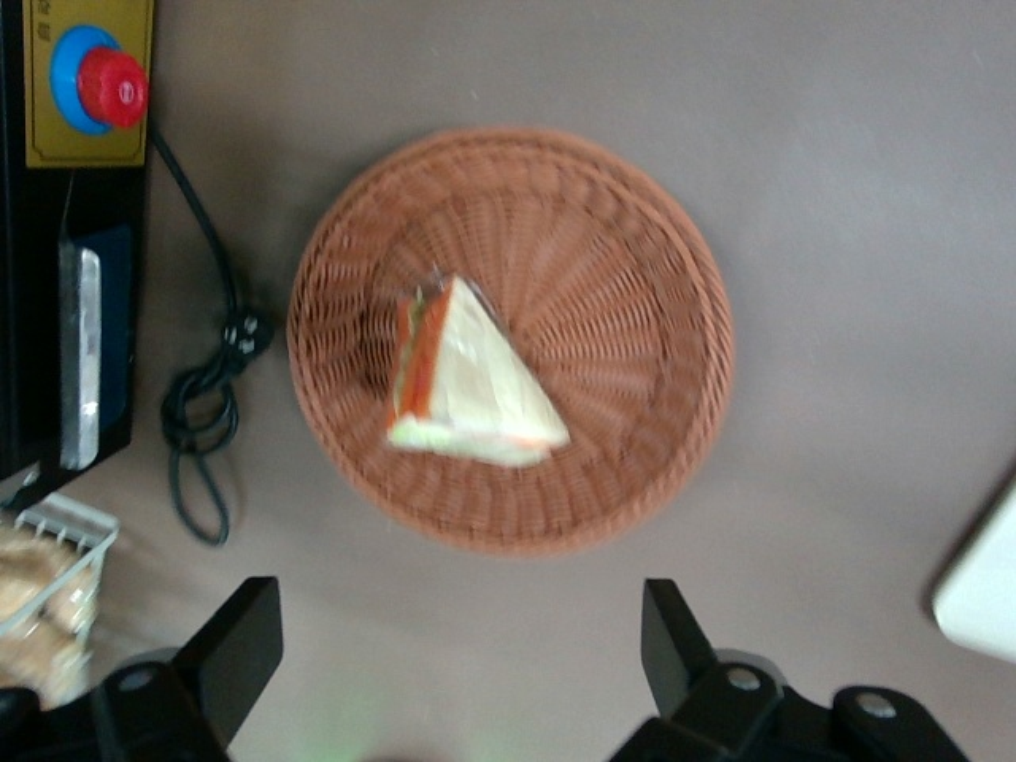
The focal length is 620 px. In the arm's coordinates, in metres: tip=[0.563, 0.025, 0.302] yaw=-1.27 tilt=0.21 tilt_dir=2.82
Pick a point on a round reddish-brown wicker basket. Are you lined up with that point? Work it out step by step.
Round reddish-brown wicker basket: at (635, 286)
Spot straight below the gripper: (542, 330)
Gap right in the image ≈ 0.063 m
Gap up in the image ≈ 0.032 m
Image right, in the arm's axes = (cos(yaw), sin(yaw)) = (cos(-1.27), sin(-1.27)) = (0.296, -0.955)
Image up, in the arm's axes = (-sin(yaw), cos(yaw)) = (0.955, 0.296)
Move = gap right × image right + gap up × image up = 0.063 × (0.296, -0.955) + 0.032 × (0.955, 0.296) = (0.049, -0.051) m
New position = tip + move = (0.563, 0.025) + (0.049, -0.051) = (0.612, -0.026) m
Distance to move = √(0.049² + (-0.051)²) = 0.071 m
Lined up (within 0.02 m)? 0.071 ≥ 0.02, so no
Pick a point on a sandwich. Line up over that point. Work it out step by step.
Sandwich: at (472, 381)
Spot straight below the gripper: (542, 330)
Gap right in the image ≈ -0.037 m
Gap up in the image ≈ -0.015 m
Image right, in the arm's axes = (cos(yaw), sin(yaw)) = (cos(-1.27), sin(-1.27)) = (0.296, -0.955)
Image up, in the arm's axes = (-sin(yaw), cos(yaw)) = (0.955, 0.296)
Move = gap right × image right + gap up × image up = -0.037 × (0.296, -0.955) + (-0.015) × (0.955, 0.296) = (-0.025, 0.031) m
New position = tip + move = (0.563, 0.025) + (-0.025, 0.031) = (0.538, 0.056) m
Distance to move = √((-0.025)² + 0.031²) = 0.040 m
Lined up already (within 0.02 m)? 0.040 ≥ 0.02, so no
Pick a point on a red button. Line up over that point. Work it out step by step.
Red button: at (99, 89)
Spot straight below the gripper: (542, 330)
Gap right in the image ≈ -0.228 m
Gap up in the image ≈ 0.148 m
Image right, in the arm's axes = (cos(yaw), sin(yaw)) = (cos(-1.27), sin(-1.27)) = (0.296, -0.955)
Image up, in the arm's axes = (-sin(yaw), cos(yaw)) = (0.955, 0.296)
Move = gap right × image right + gap up × image up = -0.228 × (0.296, -0.955) + 0.148 × (0.955, 0.296) = (0.074, 0.262) m
New position = tip + move = (0.563, 0.025) + (0.074, 0.262) = (0.637, 0.287) m
Distance to move = √(0.074² + 0.262²) = 0.272 m
Lined up already (within 0.02 m)? 0.272 ≥ 0.02, so no
